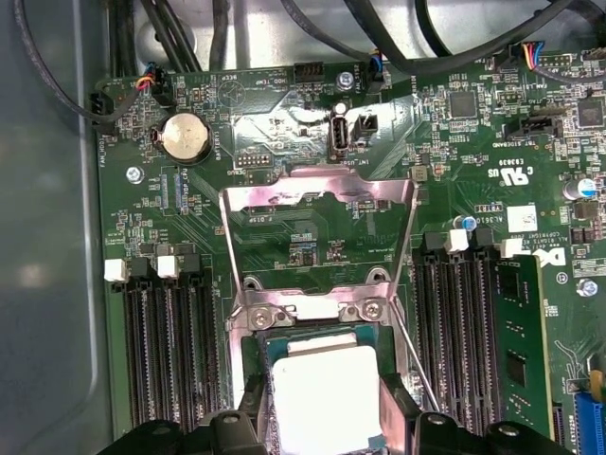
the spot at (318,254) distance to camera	16.4 centimetres
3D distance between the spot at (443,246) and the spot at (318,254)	5.2 centimetres
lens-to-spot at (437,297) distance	16.1 centimetres
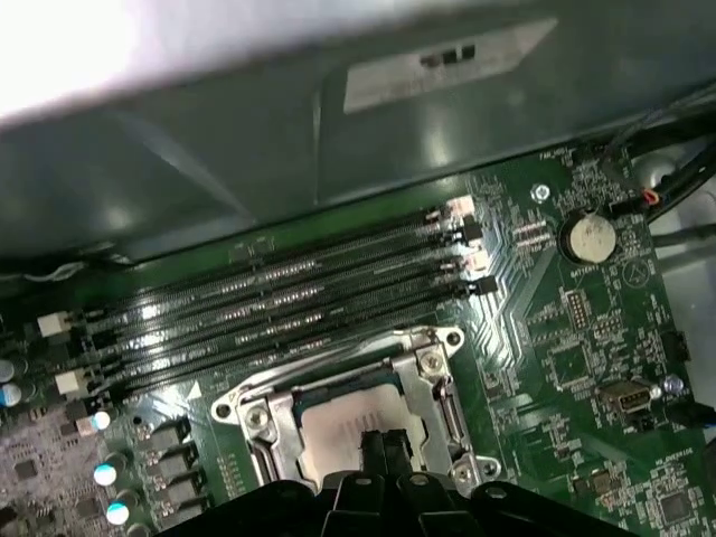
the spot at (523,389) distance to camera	18.5 centimetres
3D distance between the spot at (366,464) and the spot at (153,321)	9.6 centimetres
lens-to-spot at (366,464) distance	13.0 centimetres
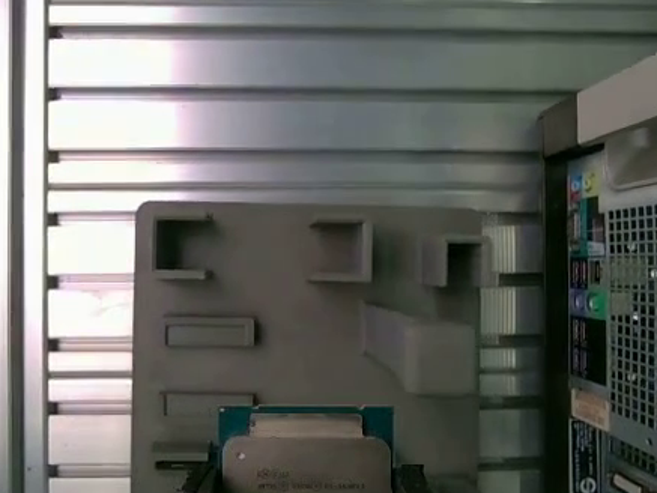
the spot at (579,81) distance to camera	40.6 centimetres
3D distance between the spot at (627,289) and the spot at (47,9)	38.2 centimetres
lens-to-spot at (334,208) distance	37.9 centimetres
